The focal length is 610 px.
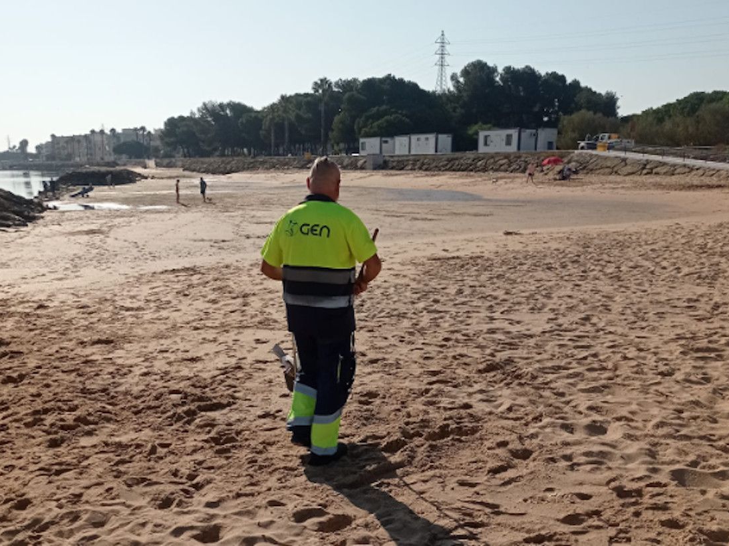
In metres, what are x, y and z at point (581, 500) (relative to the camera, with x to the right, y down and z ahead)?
(1.20, 1.26, 3.37)

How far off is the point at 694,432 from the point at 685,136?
5122cm

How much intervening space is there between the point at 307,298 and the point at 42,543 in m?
1.89

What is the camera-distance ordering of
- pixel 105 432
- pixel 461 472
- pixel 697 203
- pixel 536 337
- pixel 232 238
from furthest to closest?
1. pixel 697 203
2. pixel 232 238
3. pixel 536 337
4. pixel 105 432
5. pixel 461 472

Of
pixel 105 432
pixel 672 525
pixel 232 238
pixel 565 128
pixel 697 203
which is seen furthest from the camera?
pixel 565 128

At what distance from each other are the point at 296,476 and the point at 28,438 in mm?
2053

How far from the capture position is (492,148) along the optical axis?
6411cm

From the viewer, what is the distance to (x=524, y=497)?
3.42m

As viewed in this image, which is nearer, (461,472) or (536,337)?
(461,472)

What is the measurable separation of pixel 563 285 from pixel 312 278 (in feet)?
20.2

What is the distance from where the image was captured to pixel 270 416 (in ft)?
15.2

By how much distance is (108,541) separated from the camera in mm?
3094

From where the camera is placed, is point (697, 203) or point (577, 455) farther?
point (697, 203)

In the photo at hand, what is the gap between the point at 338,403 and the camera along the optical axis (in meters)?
3.77

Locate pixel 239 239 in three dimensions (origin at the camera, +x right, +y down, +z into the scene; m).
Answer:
(-3.49, -0.93, 16.77)

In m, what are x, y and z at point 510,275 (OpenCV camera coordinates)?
(2.34, 0.04, 9.75)

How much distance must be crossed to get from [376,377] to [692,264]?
22.9 feet

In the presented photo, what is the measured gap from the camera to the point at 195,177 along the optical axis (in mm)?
78333

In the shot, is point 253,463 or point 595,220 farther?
point 595,220

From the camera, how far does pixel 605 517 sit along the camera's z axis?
126 inches

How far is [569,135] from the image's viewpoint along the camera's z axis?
60.4m

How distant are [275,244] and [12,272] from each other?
35.1 ft

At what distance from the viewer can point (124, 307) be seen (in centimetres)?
832
